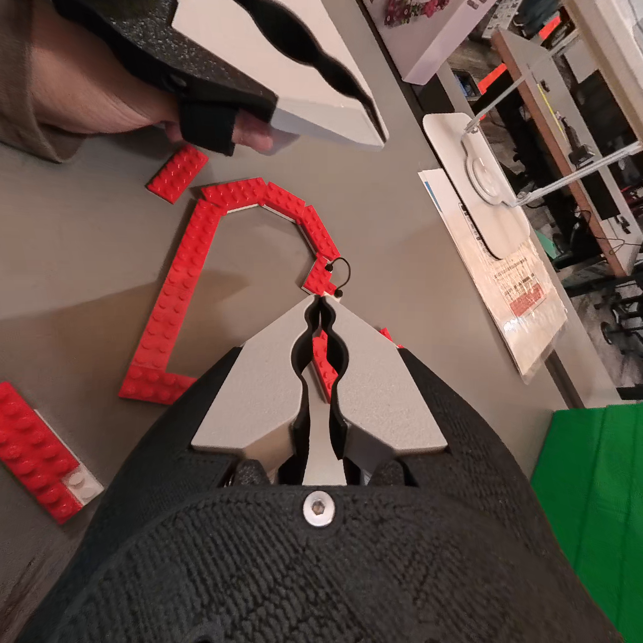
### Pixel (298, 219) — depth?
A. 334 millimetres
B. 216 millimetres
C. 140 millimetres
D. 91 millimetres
B.

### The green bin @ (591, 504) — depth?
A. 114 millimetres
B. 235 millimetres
B.

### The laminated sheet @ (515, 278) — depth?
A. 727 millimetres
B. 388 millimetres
B.

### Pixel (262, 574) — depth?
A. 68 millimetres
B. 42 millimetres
B.

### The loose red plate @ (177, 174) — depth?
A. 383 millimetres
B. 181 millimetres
B.

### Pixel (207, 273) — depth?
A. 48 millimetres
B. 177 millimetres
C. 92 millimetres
B.

